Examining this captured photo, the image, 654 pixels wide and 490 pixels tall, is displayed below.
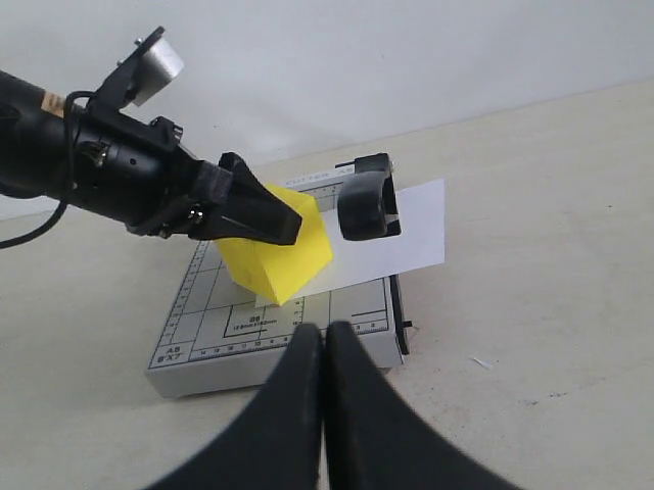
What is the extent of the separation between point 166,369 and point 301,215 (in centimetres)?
14.4

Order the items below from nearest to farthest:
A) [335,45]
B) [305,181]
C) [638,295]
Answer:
[638,295] → [305,181] → [335,45]

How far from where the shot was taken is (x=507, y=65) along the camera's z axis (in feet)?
1.894

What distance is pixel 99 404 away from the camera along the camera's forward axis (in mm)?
398

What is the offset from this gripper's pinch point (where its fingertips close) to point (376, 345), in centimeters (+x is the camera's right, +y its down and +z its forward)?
(3.4, 4.9, 21.1)

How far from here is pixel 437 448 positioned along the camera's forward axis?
6.8cm

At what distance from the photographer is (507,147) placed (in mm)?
545

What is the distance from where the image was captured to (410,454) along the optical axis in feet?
0.219

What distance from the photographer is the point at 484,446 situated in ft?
0.947

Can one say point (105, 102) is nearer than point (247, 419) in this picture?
No

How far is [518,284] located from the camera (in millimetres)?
382

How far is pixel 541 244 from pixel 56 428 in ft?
1.333

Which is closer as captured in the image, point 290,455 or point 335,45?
point 290,455

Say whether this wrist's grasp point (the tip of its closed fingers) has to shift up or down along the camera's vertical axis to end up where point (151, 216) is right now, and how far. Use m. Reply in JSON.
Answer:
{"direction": "up", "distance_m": 0.036}

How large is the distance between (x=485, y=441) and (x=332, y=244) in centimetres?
18.6

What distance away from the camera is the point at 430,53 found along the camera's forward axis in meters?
0.572

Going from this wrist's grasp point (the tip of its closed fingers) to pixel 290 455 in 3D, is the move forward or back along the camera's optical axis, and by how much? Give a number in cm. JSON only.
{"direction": "back", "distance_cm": 5.4}

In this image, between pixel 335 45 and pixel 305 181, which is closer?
pixel 305 181

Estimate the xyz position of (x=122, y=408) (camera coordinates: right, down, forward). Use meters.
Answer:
(-0.155, 0.142, 0.388)

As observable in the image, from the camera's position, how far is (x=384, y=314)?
338mm

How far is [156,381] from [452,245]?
26.1 centimetres

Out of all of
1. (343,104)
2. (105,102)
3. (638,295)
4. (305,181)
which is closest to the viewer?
(105,102)

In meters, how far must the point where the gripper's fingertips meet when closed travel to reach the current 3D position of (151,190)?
0.210

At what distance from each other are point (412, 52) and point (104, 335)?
0.436 m

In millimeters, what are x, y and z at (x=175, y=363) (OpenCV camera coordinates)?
(-106, 99, 356)

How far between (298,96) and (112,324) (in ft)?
1.075

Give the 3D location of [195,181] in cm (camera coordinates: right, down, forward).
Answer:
(-7.3, -2.4, 28.3)
